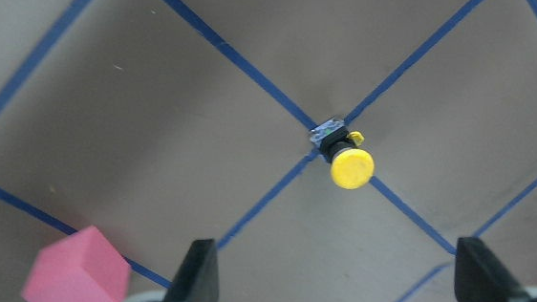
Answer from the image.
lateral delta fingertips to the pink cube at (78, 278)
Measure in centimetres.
21.1 centimetres left
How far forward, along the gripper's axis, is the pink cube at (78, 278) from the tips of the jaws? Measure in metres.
0.202 metres
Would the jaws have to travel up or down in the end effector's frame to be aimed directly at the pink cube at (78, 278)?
down
